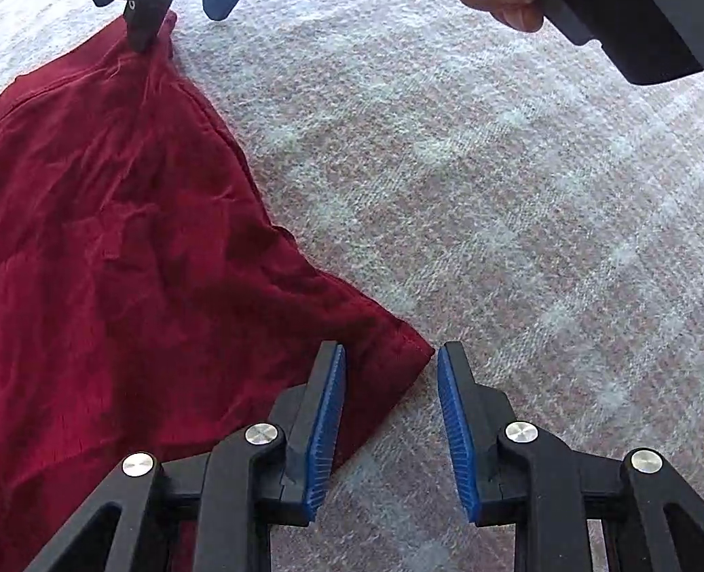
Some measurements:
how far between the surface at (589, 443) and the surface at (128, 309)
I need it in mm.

Roughly 197 millimeters.

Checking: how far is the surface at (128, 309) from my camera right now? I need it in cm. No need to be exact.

Roughly 14 centimeters.

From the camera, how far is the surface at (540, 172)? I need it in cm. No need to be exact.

Roughly 19 centimeters.

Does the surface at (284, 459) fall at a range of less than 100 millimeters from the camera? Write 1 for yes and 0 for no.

1

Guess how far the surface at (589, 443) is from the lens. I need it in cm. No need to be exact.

Roughly 15 centimeters.

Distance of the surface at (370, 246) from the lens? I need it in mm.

Roughly 177 millimeters.

